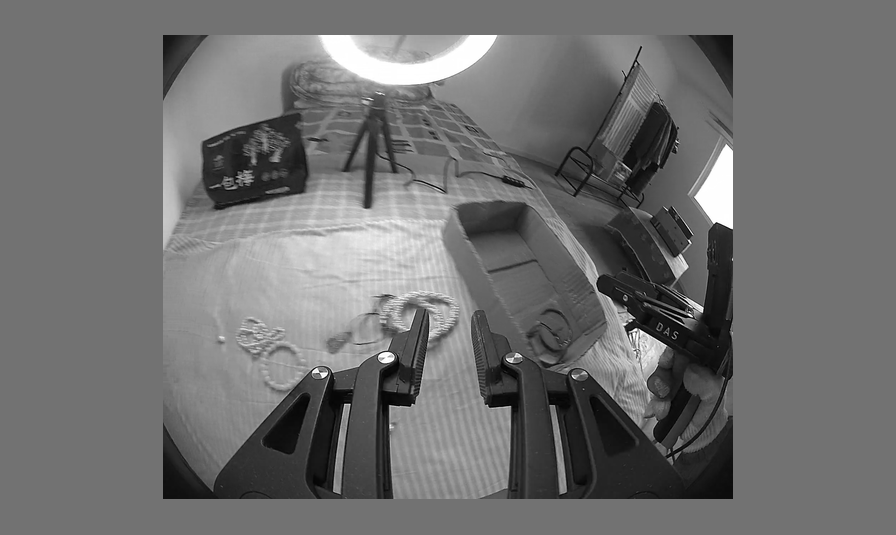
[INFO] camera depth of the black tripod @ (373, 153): 0.326 metres
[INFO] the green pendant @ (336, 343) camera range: 0.208 metres
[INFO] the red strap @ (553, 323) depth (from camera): 0.300 metres
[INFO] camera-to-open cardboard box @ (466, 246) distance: 0.275 metres
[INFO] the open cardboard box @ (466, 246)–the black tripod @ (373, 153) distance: 0.227 metres
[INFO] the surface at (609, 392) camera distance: 0.245 metres
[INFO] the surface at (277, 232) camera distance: 0.262 metres
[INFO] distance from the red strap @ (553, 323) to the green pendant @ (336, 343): 0.299 metres
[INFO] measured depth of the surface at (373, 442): 0.039 metres
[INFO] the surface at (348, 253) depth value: 0.284 metres
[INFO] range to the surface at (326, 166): 0.400 metres
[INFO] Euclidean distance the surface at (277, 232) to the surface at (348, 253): 0.131 metres
